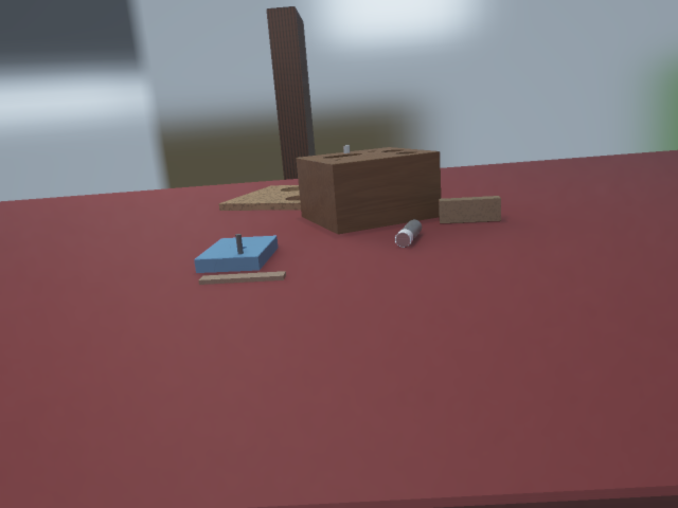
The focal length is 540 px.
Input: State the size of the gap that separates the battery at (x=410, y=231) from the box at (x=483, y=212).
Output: ~44 millimeters
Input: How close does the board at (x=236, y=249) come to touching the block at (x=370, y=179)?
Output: ~67 millimeters
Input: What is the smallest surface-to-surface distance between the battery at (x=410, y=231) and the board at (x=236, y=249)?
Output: ~110 millimeters
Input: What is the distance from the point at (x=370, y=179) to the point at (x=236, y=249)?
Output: ~159 millimeters
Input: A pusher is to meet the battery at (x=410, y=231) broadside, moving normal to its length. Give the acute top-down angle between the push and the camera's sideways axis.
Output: ~21°
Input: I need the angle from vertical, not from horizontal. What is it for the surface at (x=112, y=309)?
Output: ~90°
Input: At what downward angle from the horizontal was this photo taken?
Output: ~15°
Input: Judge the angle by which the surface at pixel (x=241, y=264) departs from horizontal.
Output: ~90°
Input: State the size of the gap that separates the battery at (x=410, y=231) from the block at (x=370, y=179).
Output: ~45 millimeters
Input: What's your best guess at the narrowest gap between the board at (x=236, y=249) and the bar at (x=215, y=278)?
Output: ~18 millimeters
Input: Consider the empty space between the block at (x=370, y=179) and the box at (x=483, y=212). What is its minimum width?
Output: ~19 millimeters
